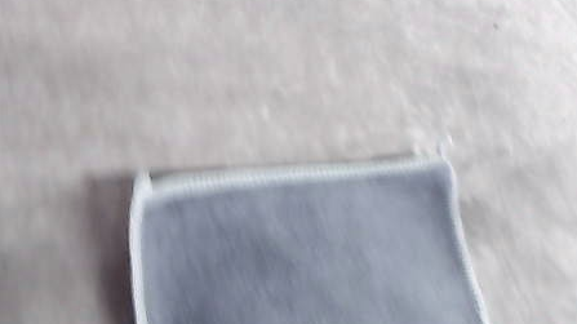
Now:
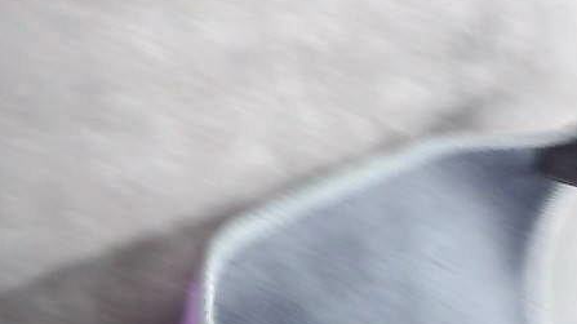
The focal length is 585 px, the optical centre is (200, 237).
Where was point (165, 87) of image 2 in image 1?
[189, 99]
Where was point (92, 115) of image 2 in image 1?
[146, 104]
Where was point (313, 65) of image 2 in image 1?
[285, 107]
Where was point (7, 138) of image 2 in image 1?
[102, 105]
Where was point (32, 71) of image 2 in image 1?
[118, 78]
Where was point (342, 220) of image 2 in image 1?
[303, 196]
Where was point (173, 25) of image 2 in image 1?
[195, 70]
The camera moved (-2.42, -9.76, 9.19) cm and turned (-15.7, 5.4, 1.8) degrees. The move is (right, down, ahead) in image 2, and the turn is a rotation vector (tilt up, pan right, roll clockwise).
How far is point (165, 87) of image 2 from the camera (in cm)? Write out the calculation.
Match in image 1: (189, 99)
Lens distortion: small
Corrected for the turn = (189, 99) rotated by (15.7, -5.4, -1.8) degrees = (121, -87)
Parallax in y = -87 - 87 = -174 px
Pixels from centre = -87 - 237 = -324 px
Depth = (focal length × move down - pixels from centre × move ahead) / parallax = (585 × (-9.76) - (-324) × 9.19) / (-174) = (-5709.6 - (-2977.56)) / (-174) = -2732.04 / (-174) = 15.7 cm
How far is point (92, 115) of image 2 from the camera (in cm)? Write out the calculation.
Match in image 1: (146, 104)
Lens distortion: small
Corrected for the turn = (146, 104) rotated by (15.7, -5.4, -1.8) degrees = (73, -81)
Parallax in y = -81 - 115 = -196 px
Pixels from centre = -81 - 237 = -318 px
Depth = (focal length × move down - pixels from centre × move ahead) / parallax = (585 × (-9.76) - (-318) × 9.19) / (-196) = (-5709.6 - (-2922.42)) / (-196) = -2787.18 / (-196) = 14.2 cm
